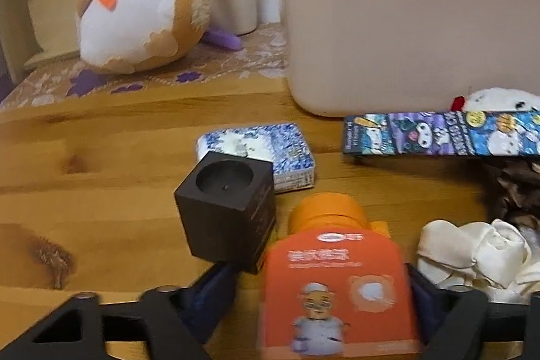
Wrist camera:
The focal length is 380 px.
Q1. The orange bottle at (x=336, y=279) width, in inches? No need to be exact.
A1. 2 in.

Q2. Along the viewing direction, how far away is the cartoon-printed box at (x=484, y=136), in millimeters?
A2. 187 mm.

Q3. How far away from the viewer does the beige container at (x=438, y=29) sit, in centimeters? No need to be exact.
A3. 22 cm.

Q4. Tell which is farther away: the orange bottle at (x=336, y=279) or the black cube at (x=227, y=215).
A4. The black cube.

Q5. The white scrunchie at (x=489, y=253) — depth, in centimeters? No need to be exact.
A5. 13 cm.

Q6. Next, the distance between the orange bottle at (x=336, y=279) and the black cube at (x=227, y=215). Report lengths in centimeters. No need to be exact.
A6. 5 cm.

